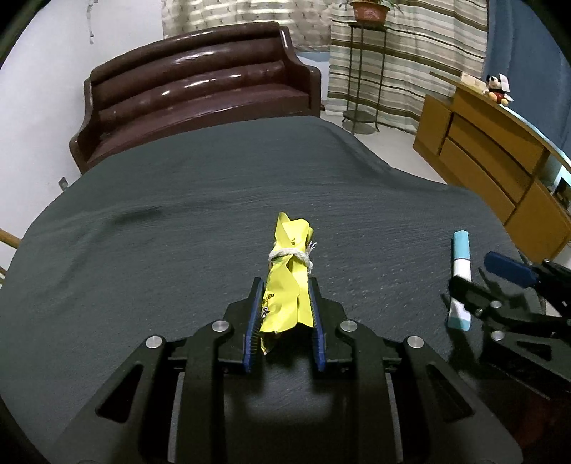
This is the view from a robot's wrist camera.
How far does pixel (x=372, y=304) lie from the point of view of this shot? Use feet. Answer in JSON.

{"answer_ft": 0.5}

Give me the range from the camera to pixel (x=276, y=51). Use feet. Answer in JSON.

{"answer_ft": 4.8}

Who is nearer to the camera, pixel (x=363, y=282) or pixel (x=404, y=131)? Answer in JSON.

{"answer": "pixel (x=363, y=282)"}

